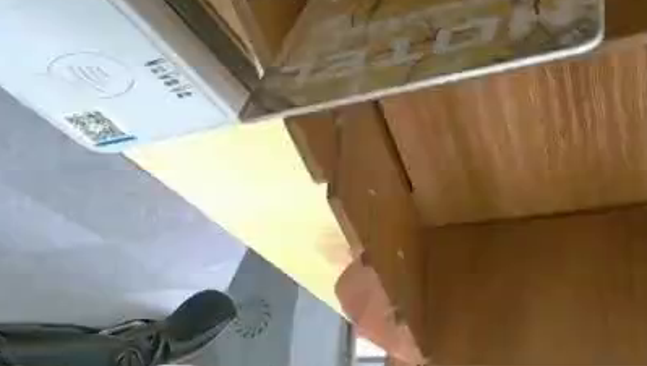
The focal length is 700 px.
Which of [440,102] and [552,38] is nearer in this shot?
[552,38]

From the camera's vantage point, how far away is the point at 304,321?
138.6 centimetres

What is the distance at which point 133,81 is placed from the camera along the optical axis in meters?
0.26

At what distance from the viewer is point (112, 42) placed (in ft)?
0.78

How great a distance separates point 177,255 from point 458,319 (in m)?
2.36

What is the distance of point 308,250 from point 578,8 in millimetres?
384

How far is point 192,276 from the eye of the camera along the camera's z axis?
2.69 m

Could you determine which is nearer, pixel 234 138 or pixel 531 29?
pixel 531 29

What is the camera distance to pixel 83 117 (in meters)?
0.28

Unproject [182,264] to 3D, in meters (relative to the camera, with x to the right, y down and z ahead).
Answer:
(-0.530, 0.308, 2.597)

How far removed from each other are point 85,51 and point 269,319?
3.792 ft

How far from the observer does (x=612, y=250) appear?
8.74 inches

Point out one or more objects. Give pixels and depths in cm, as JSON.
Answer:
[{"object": "white sensor", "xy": [67, 44], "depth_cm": 24.0}]

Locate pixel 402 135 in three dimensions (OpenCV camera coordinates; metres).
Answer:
(0.025, -0.015, 0.230)

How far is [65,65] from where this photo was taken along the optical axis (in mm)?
251

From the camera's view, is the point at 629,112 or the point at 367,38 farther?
the point at 629,112

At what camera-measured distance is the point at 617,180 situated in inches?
8.73

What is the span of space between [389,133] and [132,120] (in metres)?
0.11
